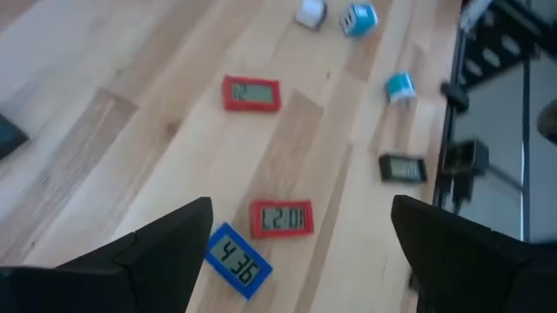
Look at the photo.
the red clock at <282, 218> length (centimeters): 6.4
viewer distance to the blue clock at <235, 263> (centimeters): 25.4
the red clock at <282, 218> measured width (centimeters): 3.5
the red clock at <282, 218> camera distance (centimeters): 28.4
